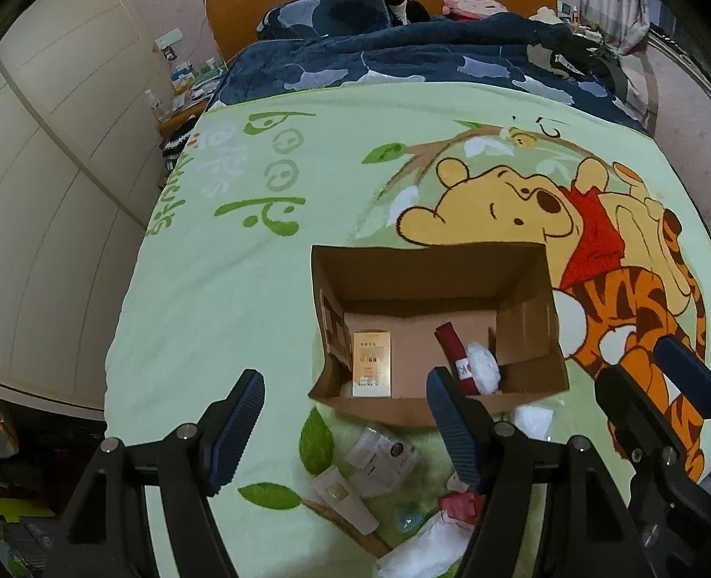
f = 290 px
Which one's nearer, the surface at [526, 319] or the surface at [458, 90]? surface at [526, 319]
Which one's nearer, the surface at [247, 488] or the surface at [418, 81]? surface at [247, 488]
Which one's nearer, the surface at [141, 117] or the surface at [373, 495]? surface at [373, 495]
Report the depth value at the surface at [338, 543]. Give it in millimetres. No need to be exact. 276
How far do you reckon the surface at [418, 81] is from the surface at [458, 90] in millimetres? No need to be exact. 109
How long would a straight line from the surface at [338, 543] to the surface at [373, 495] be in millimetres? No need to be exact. 94
